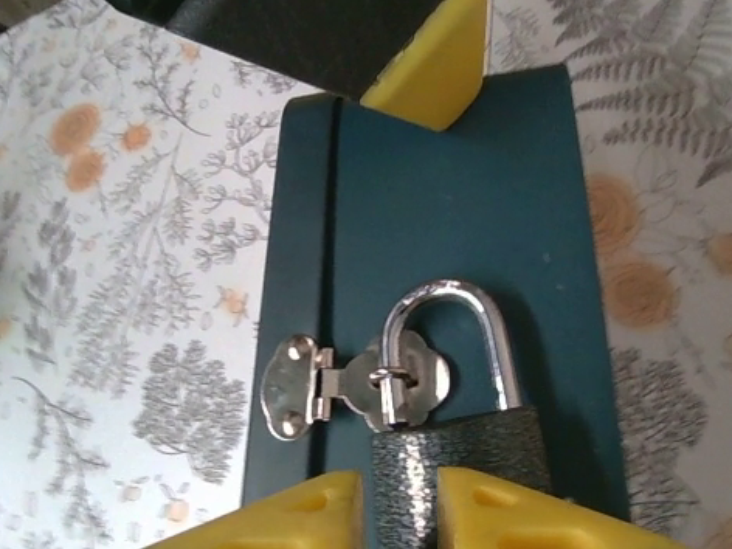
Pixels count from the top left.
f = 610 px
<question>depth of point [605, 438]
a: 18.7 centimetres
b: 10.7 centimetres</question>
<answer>b: 10.7 centimetres</answer>
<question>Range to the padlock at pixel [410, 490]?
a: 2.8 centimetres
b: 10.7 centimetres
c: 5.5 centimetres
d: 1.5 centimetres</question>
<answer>b: 10.7 centimetres</answer>
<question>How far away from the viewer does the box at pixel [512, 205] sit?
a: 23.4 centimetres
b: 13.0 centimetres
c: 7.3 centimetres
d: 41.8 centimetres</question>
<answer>b: 13.0 centimetres</answer>
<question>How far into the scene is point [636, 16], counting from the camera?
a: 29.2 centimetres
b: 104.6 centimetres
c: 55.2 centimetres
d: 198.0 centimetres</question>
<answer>a: 29.2 centimetres</answer>
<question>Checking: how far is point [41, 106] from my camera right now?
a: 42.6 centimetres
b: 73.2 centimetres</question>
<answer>a: 42.6 centimetres</answer>
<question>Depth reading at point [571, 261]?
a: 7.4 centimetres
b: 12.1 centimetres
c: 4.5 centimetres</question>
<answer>b: 12.1 centimetres</answer>
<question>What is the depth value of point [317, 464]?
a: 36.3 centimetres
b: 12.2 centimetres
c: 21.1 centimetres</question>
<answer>b: 12.2 centimetres</answer>
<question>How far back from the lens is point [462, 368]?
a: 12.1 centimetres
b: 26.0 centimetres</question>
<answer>a: 12.1 centimetres</answer>
